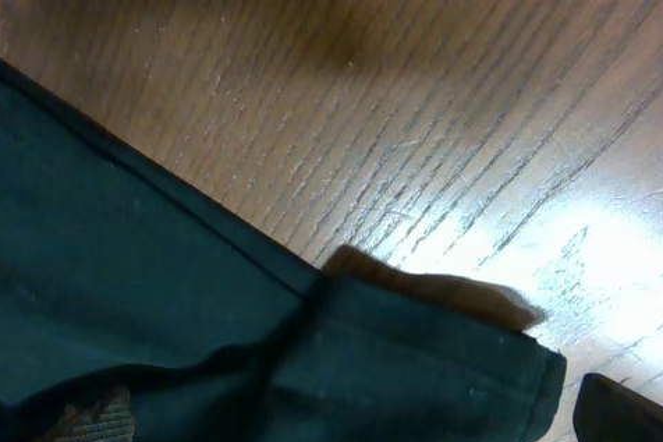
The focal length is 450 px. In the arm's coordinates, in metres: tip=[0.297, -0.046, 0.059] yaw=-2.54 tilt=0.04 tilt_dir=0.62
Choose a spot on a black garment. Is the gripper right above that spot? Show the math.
Black garment: at (74, 279)
Where the gripper would land: (359, 260)
Gap right in the image ≈ -0.106 m
Gap up in the image ≈ -0.009 m
Image right, in the arm's axes = (cos(yaw), sin(yaw)) = (cos(-2.54), sin(-2.54)) = (-0.824, -0.566)
Image up, in the arm's axes = (-sin(yaw), cos(yaw)) = (0.566, -0.824)
Move = gap right × image right + gap up × image up = -0.106 × (-0.824, -0.566) + (-0.009) × (0.566, -0.824) = (0.082, 0.067) m
Target = tip + move = (0.297, -0.046) + (0.082, 0.067) = (0.379, 0.021) m
Distance to move = √(0.082² + 0.067²) = 0.106 m
Lined up (within 0.02 m)? 0.106 ≥ 0.02, so no
